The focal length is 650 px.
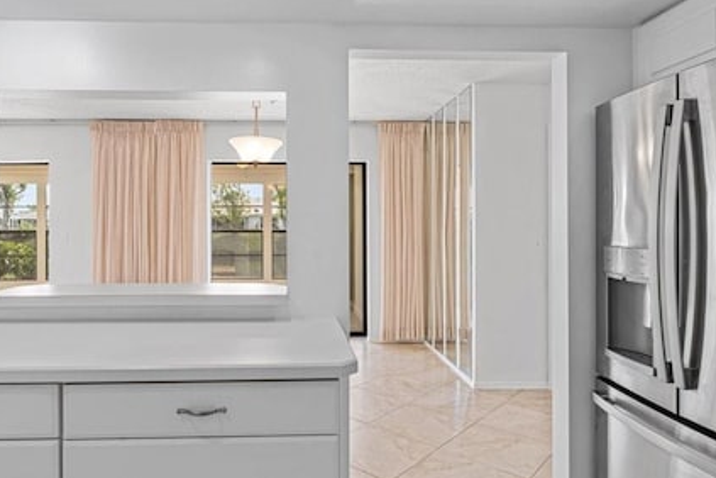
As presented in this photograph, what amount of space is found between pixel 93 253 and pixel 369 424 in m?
3.78

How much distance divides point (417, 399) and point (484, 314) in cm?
87

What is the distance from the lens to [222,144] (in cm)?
680

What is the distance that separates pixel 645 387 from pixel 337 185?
125 cm

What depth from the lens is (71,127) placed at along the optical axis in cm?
658

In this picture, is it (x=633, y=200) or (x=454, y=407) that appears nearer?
(x=633, y=200)

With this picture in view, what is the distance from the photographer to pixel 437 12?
2324 mm

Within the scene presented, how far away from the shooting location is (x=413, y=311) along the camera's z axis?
22.8ft

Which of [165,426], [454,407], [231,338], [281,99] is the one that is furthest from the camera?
[454,407]

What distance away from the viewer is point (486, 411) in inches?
179

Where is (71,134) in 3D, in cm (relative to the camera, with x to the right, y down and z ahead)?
(-300, -109, 659)

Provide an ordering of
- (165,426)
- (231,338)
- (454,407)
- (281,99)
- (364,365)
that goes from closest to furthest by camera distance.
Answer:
(165,426) < (231,338) < (281,99) < (454,407) < (364,365)

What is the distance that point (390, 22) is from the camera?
8.04ft

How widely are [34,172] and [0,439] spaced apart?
5.73 meters

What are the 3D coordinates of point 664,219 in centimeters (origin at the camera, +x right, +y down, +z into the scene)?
(92, -6, 201)

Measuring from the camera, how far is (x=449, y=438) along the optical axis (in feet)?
13.0

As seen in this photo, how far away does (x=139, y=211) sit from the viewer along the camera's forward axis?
6.53 metres

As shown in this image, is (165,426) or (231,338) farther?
(231,338)

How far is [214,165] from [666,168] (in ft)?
18.2

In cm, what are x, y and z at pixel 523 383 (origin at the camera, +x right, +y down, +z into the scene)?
(127, 111, 516)

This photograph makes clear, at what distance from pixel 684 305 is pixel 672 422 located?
0.39m

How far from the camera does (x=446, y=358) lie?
6.04 meters

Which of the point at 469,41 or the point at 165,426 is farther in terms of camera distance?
the point at 469,41
